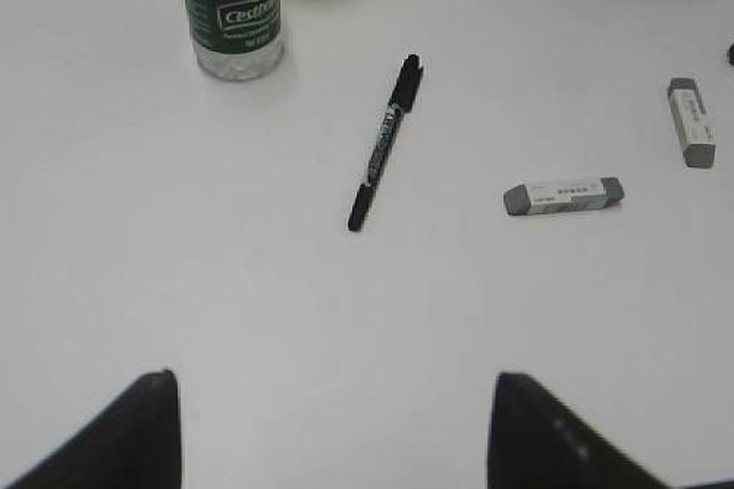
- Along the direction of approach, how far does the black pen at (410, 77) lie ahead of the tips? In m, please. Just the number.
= 0.366
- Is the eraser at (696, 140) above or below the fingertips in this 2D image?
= above
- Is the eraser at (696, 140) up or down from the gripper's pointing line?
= down
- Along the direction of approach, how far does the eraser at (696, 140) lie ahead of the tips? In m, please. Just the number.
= 0.325
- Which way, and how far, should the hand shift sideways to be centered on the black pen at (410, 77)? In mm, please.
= 54 right
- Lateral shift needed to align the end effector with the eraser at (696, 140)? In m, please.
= 0.221 right
